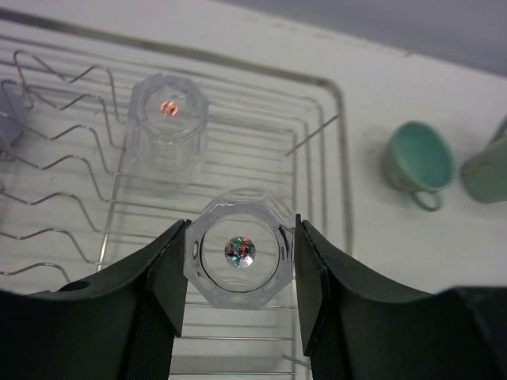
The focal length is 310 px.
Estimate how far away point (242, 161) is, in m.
0.38
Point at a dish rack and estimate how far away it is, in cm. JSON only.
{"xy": [80, 207], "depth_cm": 31.9}
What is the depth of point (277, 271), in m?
0.15
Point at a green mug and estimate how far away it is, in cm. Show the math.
Position in the image: (417, 162)
Edges: (386, 147), (451, 179)
Apparent size = sqrt((451 - 386)**2 + (179 - 147)**2) = 72 px
Physical size ~ 9.0 cm
Depth = focal length * physical size / apparent size = 310 * 9.0 / 72 = 38.8 cm
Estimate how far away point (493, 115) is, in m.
0.53
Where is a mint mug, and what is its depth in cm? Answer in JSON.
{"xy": [485, 172], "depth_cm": 42.1}
